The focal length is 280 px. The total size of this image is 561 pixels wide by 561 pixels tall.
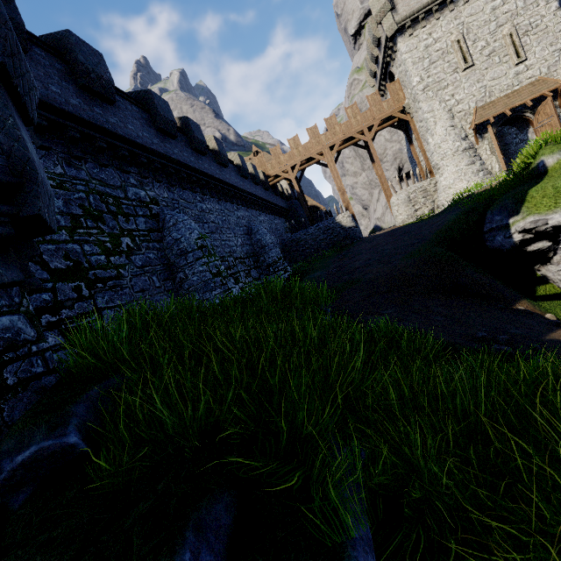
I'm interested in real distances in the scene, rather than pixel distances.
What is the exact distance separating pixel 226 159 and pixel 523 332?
62.2 feet

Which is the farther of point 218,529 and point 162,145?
point 162,145

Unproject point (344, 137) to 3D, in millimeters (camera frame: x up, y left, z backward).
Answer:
(13803, -6121, -27016)

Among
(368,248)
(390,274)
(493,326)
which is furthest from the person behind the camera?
(368,248)

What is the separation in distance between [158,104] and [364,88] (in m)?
53.2

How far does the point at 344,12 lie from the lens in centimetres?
6875

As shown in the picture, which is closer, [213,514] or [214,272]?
[213,514]

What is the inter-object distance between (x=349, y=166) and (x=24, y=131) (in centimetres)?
6966

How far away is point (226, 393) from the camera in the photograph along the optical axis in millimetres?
2908

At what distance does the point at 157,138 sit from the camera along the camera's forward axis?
13062 mm

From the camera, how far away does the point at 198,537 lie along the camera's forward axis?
1.82 metres

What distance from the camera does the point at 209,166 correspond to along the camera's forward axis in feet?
58.0

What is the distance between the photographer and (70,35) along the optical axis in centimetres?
932

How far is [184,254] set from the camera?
11438 mm

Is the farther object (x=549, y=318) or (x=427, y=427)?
(x=549, y=318)

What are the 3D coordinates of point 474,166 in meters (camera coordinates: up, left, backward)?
(8.72, -14.91, -21.55)

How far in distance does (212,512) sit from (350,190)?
72.6 m

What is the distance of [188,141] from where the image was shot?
52.5 feet

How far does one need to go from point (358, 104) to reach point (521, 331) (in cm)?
5881

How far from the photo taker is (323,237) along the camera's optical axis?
91.4 feet

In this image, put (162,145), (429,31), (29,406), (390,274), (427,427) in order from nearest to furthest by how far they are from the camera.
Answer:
(427,427) → (29,406) → (390,274) → (162,145) → (429,31)

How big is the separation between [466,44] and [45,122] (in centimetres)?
2778

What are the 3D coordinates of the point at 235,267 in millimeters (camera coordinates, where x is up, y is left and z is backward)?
(770, 2733, -16984)
